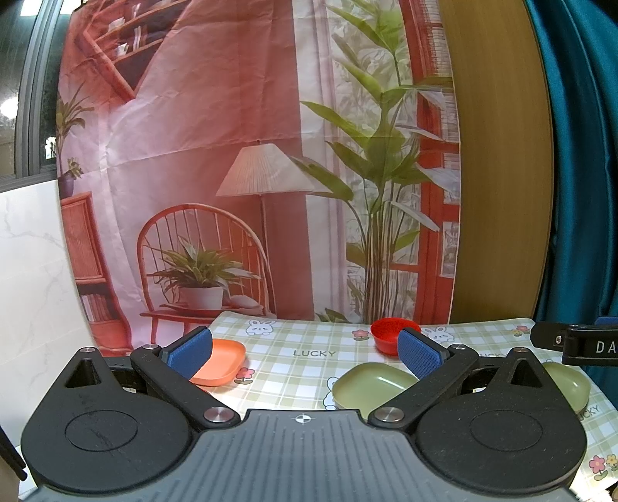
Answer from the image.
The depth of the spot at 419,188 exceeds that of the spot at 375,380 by 12.1 cm.
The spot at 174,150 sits 64.2 cm from the camera.
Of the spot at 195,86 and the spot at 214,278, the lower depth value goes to the spot at 195,86.
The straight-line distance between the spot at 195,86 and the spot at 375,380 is 76.8 cm.
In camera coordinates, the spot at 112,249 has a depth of 74.2 cm.
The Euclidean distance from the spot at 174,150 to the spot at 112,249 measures 37.1 cm.
